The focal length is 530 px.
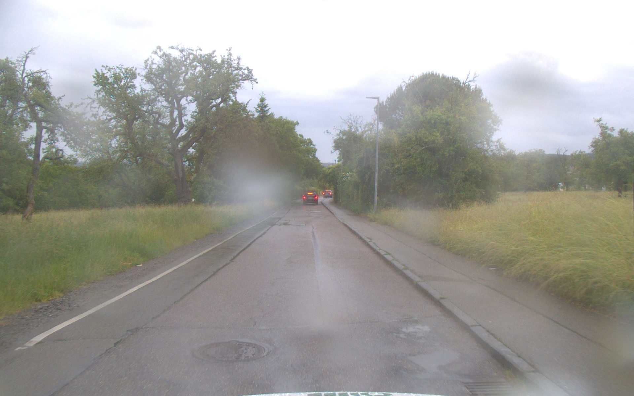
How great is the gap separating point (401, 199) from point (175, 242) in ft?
73.0

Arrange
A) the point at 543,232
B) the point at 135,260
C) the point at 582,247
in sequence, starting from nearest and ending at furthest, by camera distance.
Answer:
the point at 582,247, the point at 543,232, the point at 135,260

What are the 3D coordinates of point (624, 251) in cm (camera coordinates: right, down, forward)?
(363, 66, 641)

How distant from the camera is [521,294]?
770cm

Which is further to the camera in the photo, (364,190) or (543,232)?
(364,190)

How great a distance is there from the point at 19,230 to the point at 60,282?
12.9 ft

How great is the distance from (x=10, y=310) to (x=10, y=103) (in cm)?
1645

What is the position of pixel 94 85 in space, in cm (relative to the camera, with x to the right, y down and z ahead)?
(-1406, -643, 3296)

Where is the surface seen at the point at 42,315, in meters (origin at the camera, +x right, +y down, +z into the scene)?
(-3.69, 1.52, 7.04)

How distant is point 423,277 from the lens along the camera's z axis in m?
9.52

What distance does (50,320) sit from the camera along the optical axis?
674cm

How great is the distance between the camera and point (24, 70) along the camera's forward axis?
2105cm

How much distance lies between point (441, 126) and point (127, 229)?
15.8 meters

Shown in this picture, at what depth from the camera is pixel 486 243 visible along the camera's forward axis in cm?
1055

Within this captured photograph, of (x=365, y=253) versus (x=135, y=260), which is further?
(x=365, y=253)

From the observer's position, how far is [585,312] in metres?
6.54

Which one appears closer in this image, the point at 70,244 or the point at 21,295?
the point at 21,295

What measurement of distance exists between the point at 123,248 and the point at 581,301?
10271 mm

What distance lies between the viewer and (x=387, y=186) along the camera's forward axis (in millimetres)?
36911

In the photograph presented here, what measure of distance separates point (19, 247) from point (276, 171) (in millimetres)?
52347

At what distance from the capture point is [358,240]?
58.6ft

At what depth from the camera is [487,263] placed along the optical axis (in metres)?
9.78

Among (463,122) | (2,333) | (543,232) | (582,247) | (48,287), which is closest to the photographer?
(2,333)
